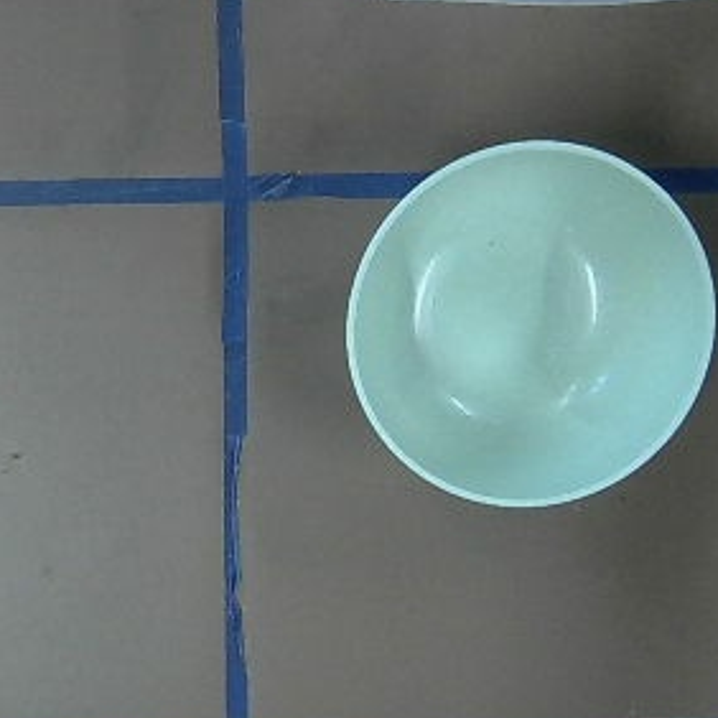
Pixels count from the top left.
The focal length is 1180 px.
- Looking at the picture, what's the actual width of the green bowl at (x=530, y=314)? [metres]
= 0.133
